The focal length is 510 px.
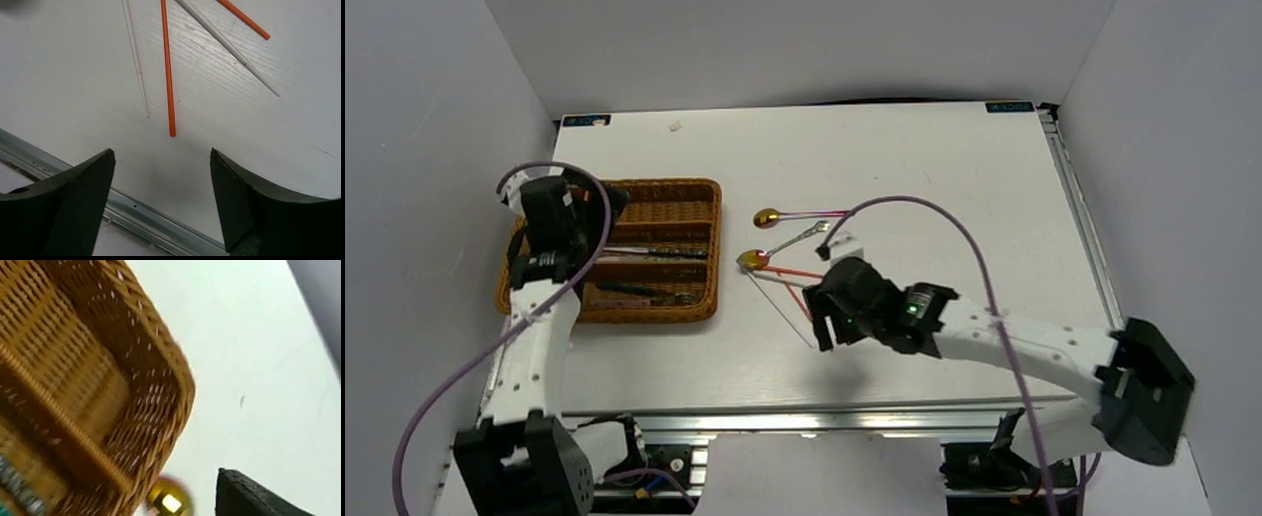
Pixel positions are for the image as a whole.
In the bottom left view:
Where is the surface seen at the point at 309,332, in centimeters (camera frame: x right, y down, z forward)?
(16.5, -6.7, 65.3)

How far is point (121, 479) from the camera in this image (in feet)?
1.10

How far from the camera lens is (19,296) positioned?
339 mm

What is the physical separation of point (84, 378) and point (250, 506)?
27.6 centimetres

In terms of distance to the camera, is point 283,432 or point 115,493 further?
point 283,432

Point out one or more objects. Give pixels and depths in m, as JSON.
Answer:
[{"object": "gold spoon", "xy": [171, 503], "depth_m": 0.453}, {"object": "white table", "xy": [269, 365], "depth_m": 0.590}]

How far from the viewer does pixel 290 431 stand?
628 mm

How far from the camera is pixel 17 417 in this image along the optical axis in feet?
1.10

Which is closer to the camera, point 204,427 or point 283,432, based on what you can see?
point 204,427

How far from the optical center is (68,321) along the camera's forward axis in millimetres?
369

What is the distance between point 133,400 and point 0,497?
0.13m

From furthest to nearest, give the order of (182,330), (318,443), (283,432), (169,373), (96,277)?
(318,443) > (283,432) > (182,330) > (169,373) > (96,277)

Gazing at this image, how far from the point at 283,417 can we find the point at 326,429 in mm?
109

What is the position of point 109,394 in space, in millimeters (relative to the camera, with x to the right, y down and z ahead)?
(-48, 5, 396)

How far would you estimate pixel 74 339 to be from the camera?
37.2 cm

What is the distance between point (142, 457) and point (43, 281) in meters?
0.14

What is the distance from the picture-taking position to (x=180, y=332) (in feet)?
1.56

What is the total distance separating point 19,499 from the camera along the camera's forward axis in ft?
1.10
